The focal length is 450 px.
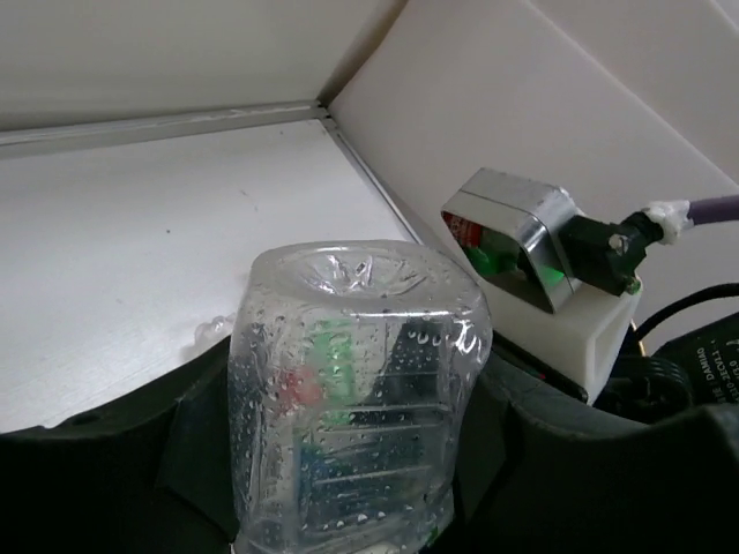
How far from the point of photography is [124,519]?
66 mm

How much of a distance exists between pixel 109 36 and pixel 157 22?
0.192 feet

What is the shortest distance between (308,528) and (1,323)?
48.0 cm

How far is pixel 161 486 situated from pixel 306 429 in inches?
1.25

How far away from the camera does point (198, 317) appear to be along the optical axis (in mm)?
555

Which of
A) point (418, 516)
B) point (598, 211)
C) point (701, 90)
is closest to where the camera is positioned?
point (418, 516)

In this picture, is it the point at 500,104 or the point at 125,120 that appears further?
the point at 500,104

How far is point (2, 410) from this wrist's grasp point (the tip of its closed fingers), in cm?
43.1

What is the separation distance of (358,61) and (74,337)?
0.716 metres

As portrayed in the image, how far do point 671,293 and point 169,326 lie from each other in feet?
2.497

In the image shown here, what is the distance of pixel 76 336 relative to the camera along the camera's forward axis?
469 mm

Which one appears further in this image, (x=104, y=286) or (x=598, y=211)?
(x=598, y=211)

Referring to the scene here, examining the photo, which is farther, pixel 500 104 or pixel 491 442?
pixel 500 104

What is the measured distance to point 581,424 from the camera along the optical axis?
0.066 meters

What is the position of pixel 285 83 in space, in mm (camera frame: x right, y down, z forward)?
(-157, -362, 814)

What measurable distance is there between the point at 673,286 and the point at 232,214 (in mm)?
709

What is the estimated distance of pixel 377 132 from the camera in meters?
0.920

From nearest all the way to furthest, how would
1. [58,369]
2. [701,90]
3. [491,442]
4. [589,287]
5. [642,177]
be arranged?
[491,442], [589,287], [58,369], [701,90], [642,177]

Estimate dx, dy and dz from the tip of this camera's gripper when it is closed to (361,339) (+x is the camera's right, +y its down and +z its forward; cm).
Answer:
(0.4, -0.4, -5.2)

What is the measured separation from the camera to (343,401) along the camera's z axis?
3.93 inches

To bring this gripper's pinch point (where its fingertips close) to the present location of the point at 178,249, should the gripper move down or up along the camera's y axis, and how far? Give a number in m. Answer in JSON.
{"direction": "up", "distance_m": 0.060}

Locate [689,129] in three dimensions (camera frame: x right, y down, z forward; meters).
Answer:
(0.465, -0.225, 0.655)

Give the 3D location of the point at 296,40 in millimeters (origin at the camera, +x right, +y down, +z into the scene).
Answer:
(-124, -393, 727)

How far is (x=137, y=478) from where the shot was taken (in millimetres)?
69

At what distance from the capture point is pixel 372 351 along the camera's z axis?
0.099 m

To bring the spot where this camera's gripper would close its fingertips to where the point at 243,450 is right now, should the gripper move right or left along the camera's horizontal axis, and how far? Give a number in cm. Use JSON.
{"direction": "left", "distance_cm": 2.4}

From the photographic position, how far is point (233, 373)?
105mm
